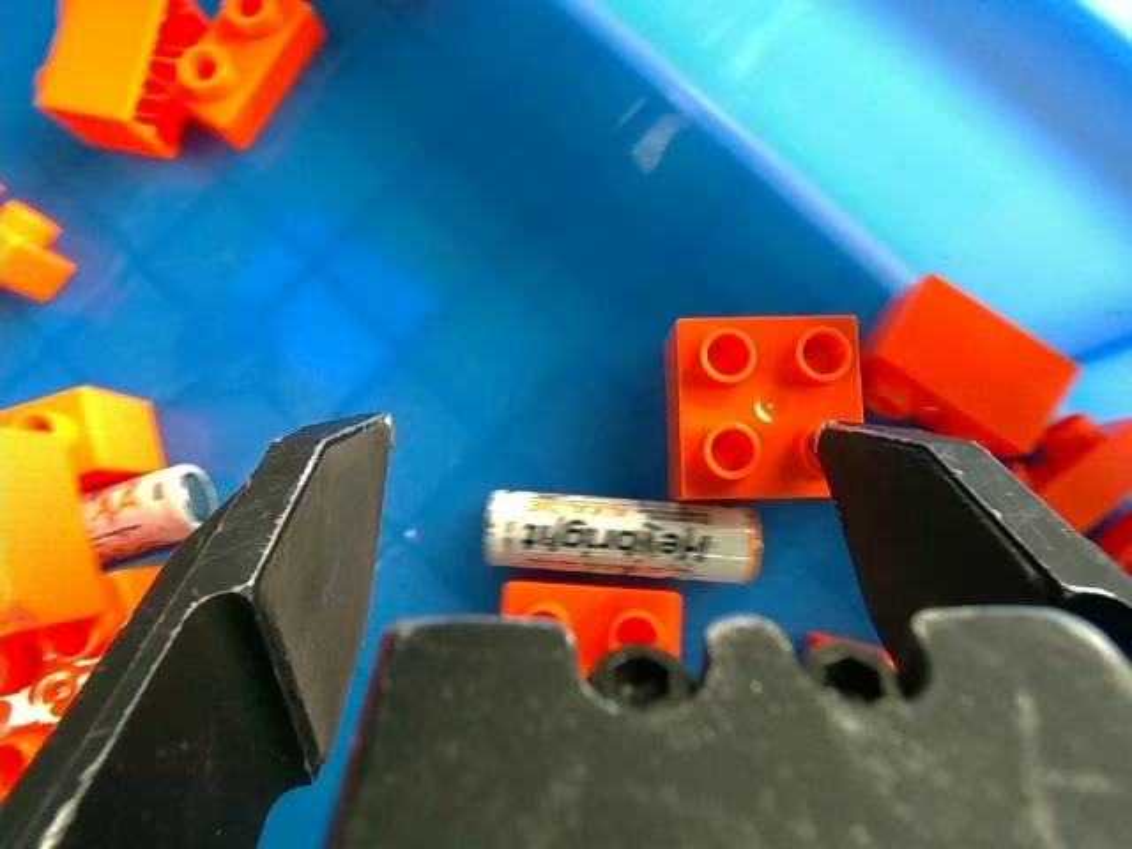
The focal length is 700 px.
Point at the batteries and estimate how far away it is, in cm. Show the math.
Position in the image: (623, 536)
Endpoints: (486, 527), (763, 548)
Span in pixels = √((763 − 486)² + (548 − 527)²) = 278 px
Actual span ≈ 4.7 cm
Distance = focal length × actual span / span in pixels = 700 × 4.7 / 278 = 11.8 cm
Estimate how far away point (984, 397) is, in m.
0.12
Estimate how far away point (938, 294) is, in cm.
11.9
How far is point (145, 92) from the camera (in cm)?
13.4
